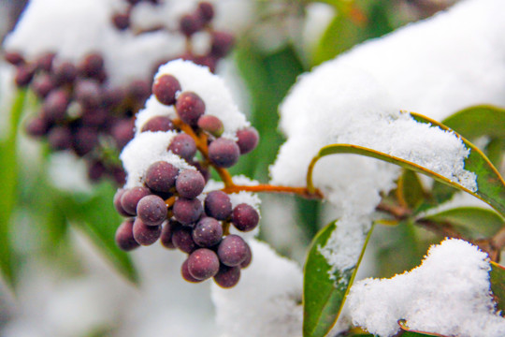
### Quick check: the berry cluster at pixel (185, 196) wider than 0.064 m?
Nope

### Before I go further, how long is the berry cluster at pixel (185, 196) in m? Reply in plain English.
Physically, the berry cluster at pixel (185, 196) is about 0.049 m in length.

### Looking at this photo, what's the depth of the dark purple berry at pixel (190, 108) in m? Reply in plain English.
Along the camera's viewing axis, the dark purple berry at pixel (190, 108) is 0.154 m out.

### Say the depth of the berry cluster at pixel (185, 196). Use m. Reply in plain English.
The z-distance from the camera to the berry cluster at pixel (185, 196) is 0.143 m.

